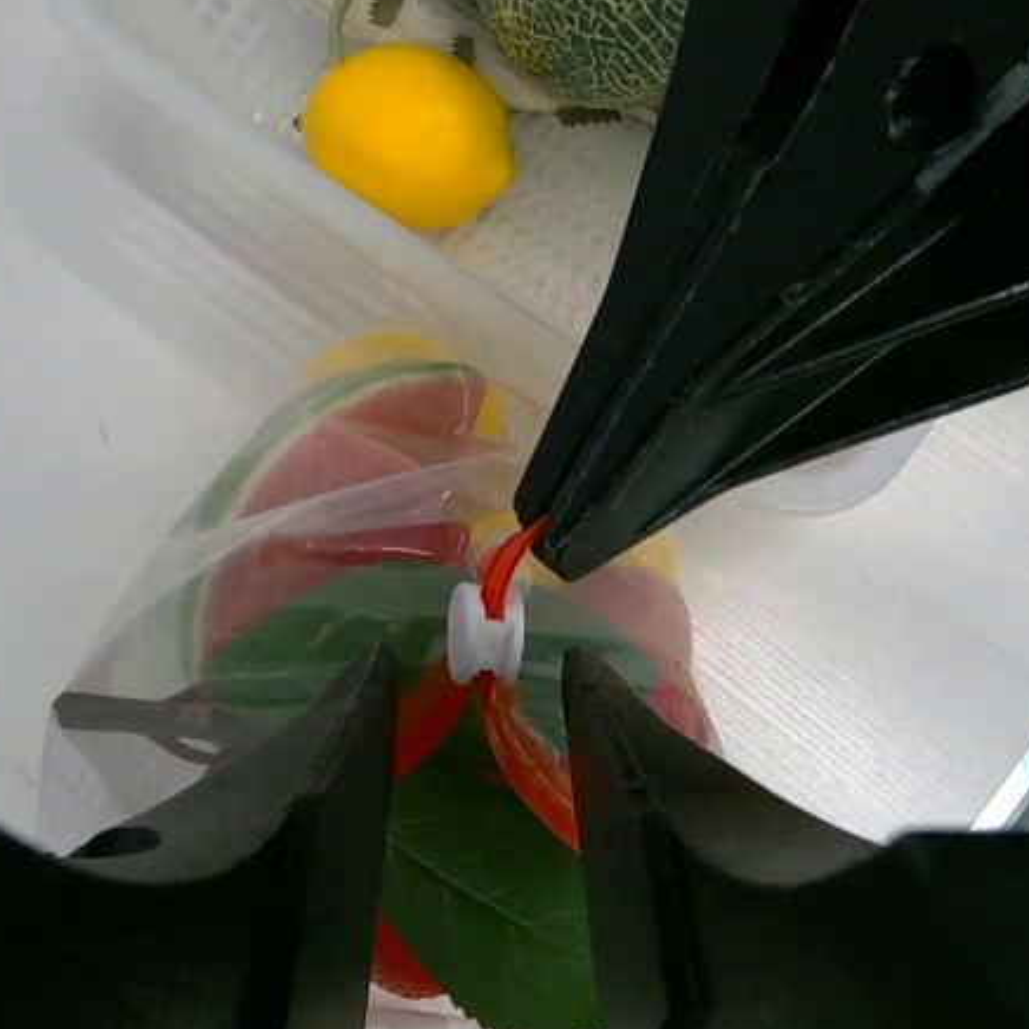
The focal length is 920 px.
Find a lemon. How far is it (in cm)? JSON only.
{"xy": [404, 123], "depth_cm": 34.8}
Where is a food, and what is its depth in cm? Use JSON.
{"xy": [598, 41], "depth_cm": 31.1}
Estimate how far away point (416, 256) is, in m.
0.301
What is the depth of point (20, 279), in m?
0.422
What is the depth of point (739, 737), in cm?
37.6
